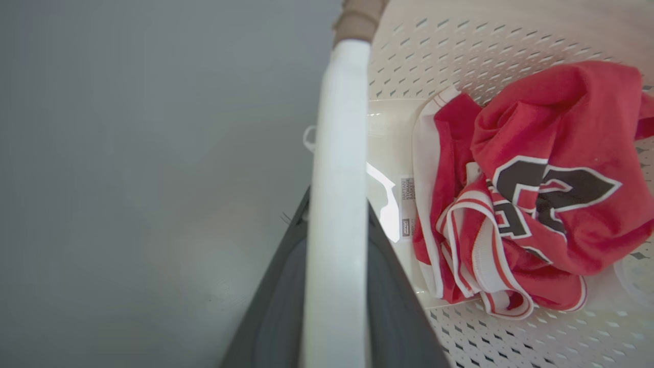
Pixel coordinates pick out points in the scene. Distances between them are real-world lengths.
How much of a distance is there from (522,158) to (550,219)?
0.042m

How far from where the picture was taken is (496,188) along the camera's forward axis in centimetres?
14.1

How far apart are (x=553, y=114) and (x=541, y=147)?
1.9cm

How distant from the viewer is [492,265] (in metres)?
0.149

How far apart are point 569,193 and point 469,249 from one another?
64mm

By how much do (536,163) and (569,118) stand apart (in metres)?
0.026

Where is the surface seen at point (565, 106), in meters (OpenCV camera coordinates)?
(0.122, -0.036, 0.123)

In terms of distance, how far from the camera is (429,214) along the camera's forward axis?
18.5cm

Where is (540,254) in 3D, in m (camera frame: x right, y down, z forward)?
(0.120, 0.044, 0.136)

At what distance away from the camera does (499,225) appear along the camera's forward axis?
0.141m

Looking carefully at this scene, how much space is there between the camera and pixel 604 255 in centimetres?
13.8

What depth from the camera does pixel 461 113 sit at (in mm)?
182

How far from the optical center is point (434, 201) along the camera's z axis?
0.607ft

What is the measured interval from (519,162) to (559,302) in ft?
0.379

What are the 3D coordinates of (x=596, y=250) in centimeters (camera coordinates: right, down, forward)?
(15.9, 4.4, 13.8)

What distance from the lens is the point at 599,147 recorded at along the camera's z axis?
4.59 inches

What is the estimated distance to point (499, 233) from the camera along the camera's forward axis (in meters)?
0.141

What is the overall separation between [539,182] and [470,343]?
129 millimetres

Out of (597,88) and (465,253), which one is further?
(465,253)
